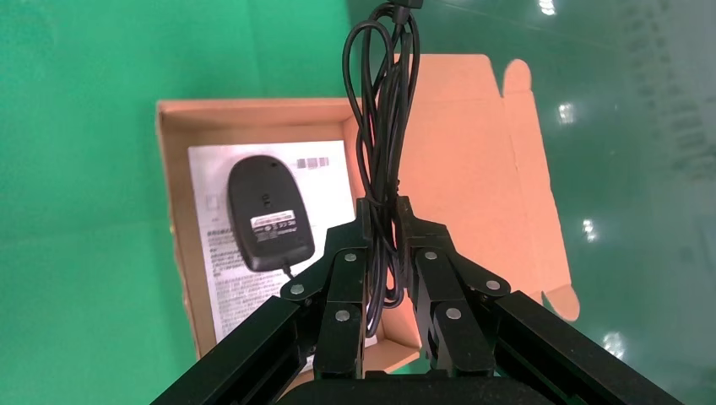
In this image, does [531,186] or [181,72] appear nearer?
[181,72]

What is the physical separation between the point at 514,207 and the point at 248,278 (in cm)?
28.5

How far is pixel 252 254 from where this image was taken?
282mm

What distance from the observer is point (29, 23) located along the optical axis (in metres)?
0.267

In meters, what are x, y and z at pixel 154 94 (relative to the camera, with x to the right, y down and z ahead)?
(-0.168, -0.092, 0.299)

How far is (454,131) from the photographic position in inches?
14.75

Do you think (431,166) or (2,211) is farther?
(431,166)

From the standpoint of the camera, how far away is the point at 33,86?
0.260m

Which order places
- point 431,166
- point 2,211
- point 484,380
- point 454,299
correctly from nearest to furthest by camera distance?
point 484,380 → point 454,299 → point 2,211 → point 431,166

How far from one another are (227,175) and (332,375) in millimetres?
265

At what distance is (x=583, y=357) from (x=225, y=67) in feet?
1.129

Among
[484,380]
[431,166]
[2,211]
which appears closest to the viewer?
[484,380]

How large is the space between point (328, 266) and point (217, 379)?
0.047m

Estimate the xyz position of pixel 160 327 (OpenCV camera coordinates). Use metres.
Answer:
(-0.148, 0.089, 0.270)

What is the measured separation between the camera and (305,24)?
0.378m

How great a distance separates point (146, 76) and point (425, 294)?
12.05 inches

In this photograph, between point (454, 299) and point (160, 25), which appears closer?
point (454, 299)

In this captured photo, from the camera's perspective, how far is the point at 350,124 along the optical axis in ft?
1.160

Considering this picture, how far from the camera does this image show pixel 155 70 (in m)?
0.303

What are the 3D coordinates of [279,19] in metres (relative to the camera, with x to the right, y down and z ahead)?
(-0.081, -0.188, 0.367)

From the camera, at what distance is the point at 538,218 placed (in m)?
0.420

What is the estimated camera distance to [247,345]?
0.266 feet

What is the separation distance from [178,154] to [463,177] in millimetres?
261
